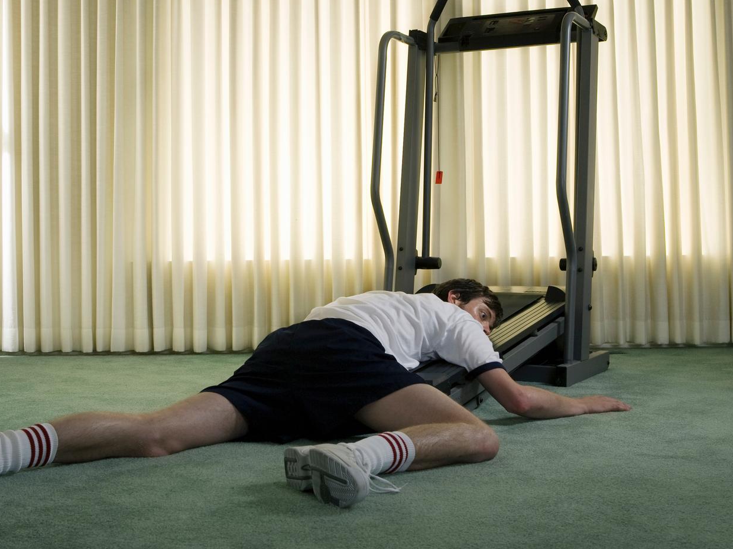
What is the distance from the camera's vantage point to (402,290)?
3849 mm

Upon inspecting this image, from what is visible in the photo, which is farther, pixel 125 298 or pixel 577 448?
pixel 125 298

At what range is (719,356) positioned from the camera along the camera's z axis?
4.19 m

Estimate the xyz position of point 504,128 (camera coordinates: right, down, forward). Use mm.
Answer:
(715, -763, 4640)

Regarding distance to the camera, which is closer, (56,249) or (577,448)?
(577,448)

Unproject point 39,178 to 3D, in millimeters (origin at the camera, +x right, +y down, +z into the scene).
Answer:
(-1712, -503, 4491)

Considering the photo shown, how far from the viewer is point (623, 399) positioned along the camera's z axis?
2998mm

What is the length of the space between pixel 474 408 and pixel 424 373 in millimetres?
360

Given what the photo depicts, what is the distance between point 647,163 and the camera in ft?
15.3

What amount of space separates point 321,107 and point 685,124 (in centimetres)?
187

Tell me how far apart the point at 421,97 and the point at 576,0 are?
78cm

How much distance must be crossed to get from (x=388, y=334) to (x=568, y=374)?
1.34 metres

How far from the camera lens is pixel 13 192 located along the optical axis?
4475 millimetres

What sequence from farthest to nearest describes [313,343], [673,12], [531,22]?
[673,12] → [531,22] → [313,343]

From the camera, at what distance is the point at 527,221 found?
15.1ft

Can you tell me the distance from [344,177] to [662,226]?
163cm

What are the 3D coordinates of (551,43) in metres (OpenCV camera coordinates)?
(0.78, -0.98, 3.79)

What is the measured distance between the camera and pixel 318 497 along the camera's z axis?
1701mm

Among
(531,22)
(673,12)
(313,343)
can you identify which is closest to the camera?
(313,343)

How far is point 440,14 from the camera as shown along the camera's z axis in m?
4.24

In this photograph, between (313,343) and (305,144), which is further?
(305,144)

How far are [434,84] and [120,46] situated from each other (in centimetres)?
168

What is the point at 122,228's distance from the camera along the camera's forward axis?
4.53 m
